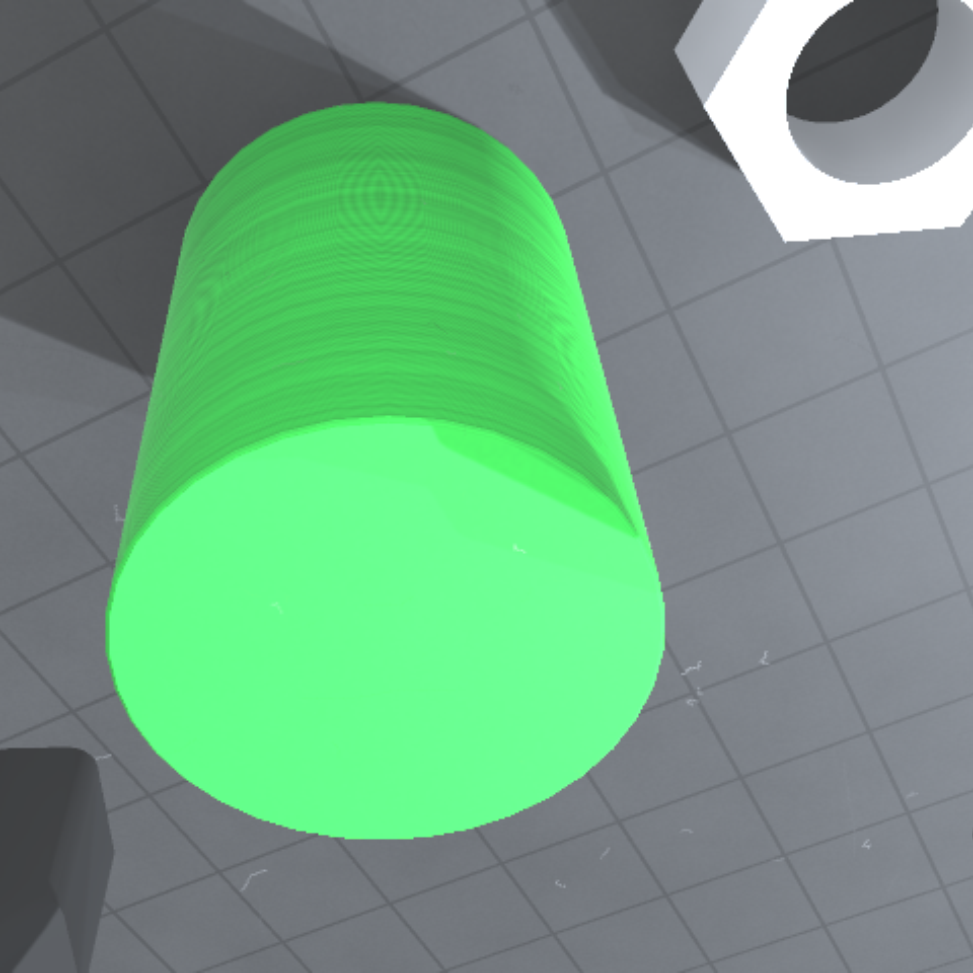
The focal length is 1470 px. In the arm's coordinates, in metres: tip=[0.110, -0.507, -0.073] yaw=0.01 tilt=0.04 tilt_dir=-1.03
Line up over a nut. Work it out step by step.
Nut: at (890, 144)
Spot straight below the gripper: (516, 618)
Gap right in the picture ≈ 0.054 m
Gap up in the picture ≈ 0.019 m
Picture right, in the arm's axes = (cos(yaw), sin(yaw)) = (cos(0.01), sin(0.01)) = (1.000, 0.010)
Picture up, in the arm's axes = (-sin(yaw), cos(yaw)) = (-0.010, 1.000)
Move = gap right × picture right + gap up × picture up = 0.054 × (1.000, 0.010) + 0.019 × (-0.010, 1.000) = (0.054, 0.020) m
Target = tip + move = (0.110, -0.507) + (0.054, 0.020) = (0.164, -0.487) m
Length of the move = √(0.054² + 0.020²) = 0.058 m
Already lined up (within 0.02 m)? 0.058 ≥ 0.02, so no
